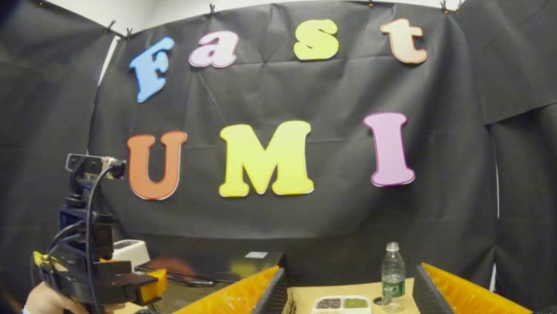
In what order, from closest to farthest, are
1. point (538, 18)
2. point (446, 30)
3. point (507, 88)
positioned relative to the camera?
point (538, 18)
point (507, 88)
point (446, 30)

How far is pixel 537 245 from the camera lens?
0.475 metres

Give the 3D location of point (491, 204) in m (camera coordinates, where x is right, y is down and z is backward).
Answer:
(0.834, 0.217, -0.753)

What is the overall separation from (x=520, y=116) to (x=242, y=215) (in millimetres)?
1120

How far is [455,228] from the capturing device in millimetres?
781

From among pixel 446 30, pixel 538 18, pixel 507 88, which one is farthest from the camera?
pixel 446 30

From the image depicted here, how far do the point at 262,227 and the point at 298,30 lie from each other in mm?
990

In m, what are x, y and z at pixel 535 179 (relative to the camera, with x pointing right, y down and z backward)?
(0.826, 0.077, -0.528)

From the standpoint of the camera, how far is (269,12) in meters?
1.115

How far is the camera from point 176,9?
1291 millimetres

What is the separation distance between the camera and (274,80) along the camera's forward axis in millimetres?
1057

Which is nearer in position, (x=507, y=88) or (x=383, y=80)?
(x=507, y=88)

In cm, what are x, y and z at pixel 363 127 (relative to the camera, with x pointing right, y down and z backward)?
(31.9, -12.9, -93.6)

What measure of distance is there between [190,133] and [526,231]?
1.376m

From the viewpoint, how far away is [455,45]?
912mm

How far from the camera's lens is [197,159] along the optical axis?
3.382ft

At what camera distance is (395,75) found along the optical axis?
3.138ft

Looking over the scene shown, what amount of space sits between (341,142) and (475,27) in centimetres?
90.0

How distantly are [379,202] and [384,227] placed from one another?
10.8 centimetres

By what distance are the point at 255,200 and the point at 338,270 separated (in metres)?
0.426

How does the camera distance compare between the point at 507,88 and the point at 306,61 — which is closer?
the point at 507,88

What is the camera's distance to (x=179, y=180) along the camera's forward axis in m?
1.027

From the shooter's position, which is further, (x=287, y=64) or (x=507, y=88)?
(x=287, y=64)
